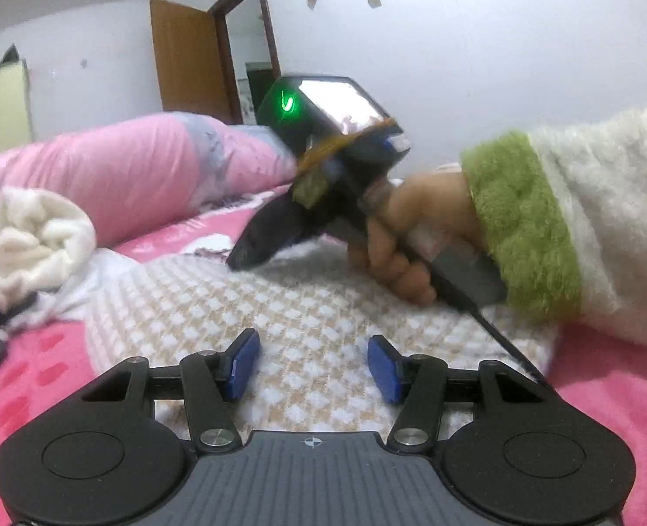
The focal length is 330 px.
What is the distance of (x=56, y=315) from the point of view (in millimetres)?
339

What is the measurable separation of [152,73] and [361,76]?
1.657 m

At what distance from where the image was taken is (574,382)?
0.440ft

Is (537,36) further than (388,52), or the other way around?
(388,52)

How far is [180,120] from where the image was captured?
70.9cm

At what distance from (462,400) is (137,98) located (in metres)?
2.682

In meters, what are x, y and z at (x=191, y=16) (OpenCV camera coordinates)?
(-1.056, -1.998, 1.939)

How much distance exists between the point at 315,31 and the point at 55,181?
5.697 ft

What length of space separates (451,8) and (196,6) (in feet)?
7.629

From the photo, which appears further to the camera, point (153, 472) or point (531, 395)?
point (531, 395)

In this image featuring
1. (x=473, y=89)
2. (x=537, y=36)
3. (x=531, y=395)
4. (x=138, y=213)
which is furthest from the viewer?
(x=473, y=89)

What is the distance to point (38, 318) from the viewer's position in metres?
0.324

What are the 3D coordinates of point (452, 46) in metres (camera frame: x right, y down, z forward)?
(0.563, -0.941, 1.118)

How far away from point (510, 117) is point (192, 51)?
7.446 feet

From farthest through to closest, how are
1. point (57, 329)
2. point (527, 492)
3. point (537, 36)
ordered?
1. point (537, 36)
2. point (57, 329)
3. point (527, 492)

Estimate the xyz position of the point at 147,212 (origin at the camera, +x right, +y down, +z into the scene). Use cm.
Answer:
(-37.9, -11.0, 63.0)

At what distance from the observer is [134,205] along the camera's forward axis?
0.596 m

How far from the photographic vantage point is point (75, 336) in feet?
1.001

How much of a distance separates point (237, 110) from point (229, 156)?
2.079 m

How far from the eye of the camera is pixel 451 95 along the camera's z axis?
4.052 feet

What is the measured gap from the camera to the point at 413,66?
129.8cm

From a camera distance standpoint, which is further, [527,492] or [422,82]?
[422,82]

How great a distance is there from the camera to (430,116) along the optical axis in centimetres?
134.9
